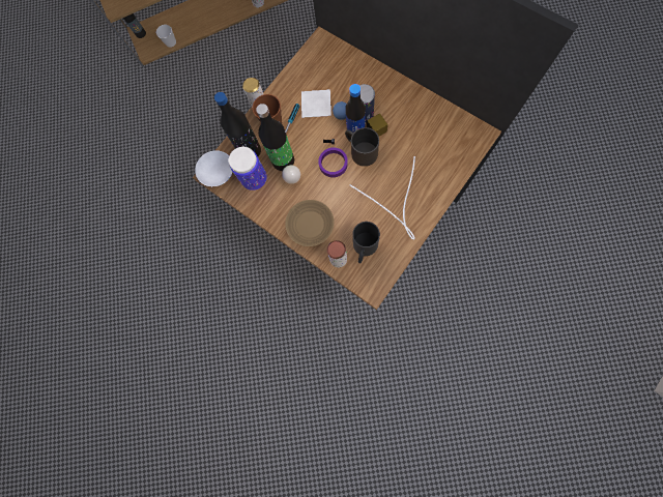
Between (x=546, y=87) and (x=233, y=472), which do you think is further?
(x=546, y=87)

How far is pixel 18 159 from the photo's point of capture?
2179mm

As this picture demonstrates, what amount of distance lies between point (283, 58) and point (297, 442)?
1930 mm

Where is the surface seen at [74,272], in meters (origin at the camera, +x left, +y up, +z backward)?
(1.269, -0.120, -2.010)

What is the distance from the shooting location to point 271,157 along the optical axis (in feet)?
4.098

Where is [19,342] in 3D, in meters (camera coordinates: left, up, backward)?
(1.492, -0.448, -1.948)

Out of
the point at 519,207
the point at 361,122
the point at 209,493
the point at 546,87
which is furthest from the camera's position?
the point at 546,87

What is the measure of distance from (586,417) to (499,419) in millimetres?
358

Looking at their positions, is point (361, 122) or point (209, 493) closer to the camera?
point (361, 122)

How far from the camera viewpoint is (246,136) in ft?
3.982

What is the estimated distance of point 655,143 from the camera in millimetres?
1966

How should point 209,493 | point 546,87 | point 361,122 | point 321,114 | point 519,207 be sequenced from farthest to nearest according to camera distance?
point 546,87, point 519,207, point 209,493, point 321,114, point 361,122

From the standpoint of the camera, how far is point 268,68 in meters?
2.206

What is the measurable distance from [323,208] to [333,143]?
22.7 cm

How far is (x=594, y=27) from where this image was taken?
213.3 cm

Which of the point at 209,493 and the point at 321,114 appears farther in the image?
the point at 209,493

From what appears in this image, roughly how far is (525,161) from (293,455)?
5.699ft

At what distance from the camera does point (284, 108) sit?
138.7 cm

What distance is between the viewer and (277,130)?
113.1cm

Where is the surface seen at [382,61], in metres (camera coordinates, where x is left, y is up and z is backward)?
(-0.175, 0.640, -1.395)

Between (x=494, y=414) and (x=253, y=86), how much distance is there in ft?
5.256

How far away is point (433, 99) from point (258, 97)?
57.5 centimetres

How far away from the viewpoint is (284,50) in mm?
2227
